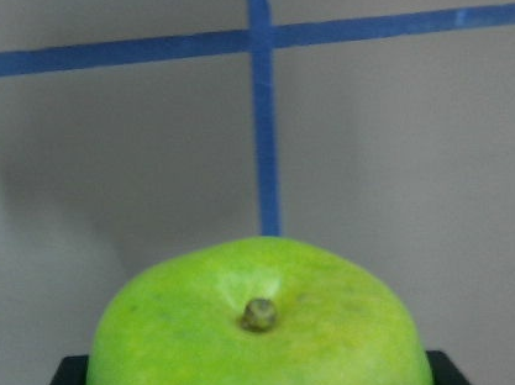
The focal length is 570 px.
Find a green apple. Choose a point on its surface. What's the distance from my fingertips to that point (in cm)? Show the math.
Where the fingertips would meet: pixel (250, 370), depth ~ 16.0 cm
Green apple: pixel (258, 347), depth ~ 13.1 cm
Ahead = object depth - fingertip depth = 13.1 - 16.0 = -2.9 cm
Right of the fingertips ~ 0.0 cm
Down from the fingertips ~ -1.6 cm
Total distance = sqrt(ahead**2 + right**2 + down**2) = sqrt((-2.9)**2 + 0.0**2 + (-1.6)**2) = 3.3 cm
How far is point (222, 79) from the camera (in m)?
0.248
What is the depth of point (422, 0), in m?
0.262
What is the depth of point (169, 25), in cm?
24.1
